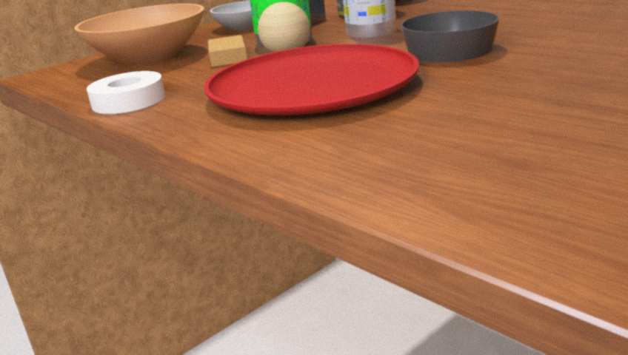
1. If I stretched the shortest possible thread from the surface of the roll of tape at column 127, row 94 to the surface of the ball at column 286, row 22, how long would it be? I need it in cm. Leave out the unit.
12.5
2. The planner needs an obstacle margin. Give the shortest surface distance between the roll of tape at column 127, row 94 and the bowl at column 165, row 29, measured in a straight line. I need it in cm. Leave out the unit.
7.5
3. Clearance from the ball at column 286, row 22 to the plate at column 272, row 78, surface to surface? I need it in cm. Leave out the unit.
1.8
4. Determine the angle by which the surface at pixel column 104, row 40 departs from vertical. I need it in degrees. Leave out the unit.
29
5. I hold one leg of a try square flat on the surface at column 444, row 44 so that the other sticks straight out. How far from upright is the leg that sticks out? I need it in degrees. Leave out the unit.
78
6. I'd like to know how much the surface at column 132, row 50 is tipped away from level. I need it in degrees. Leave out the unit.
47
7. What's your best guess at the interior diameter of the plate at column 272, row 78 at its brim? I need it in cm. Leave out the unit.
18.5
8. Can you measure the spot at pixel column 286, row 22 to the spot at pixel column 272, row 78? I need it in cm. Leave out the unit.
8.9
